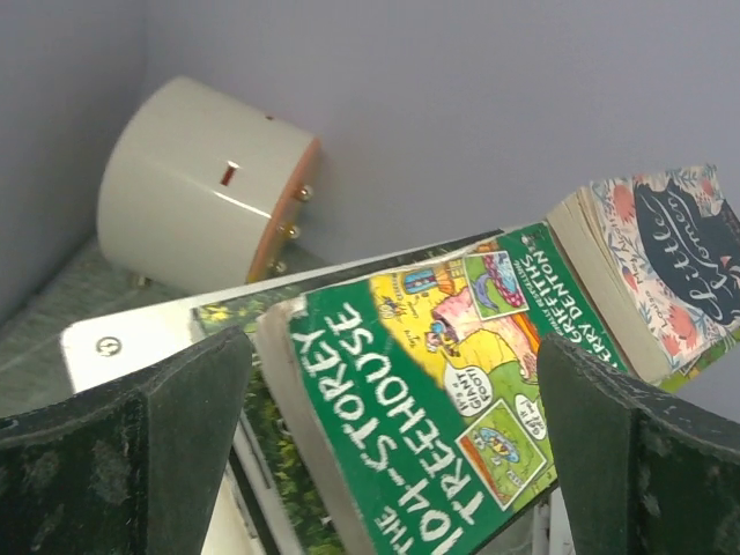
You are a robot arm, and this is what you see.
Looking from the camera, on which side of the white cylinder located at (x=212, y=164) would you find the book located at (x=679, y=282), left or right? Answer: right
If a scanner read the photo column by column starting from the left, which would it reach first: the book or the white cylinder located at (x=212, y=164)? Answer: the white cylinder
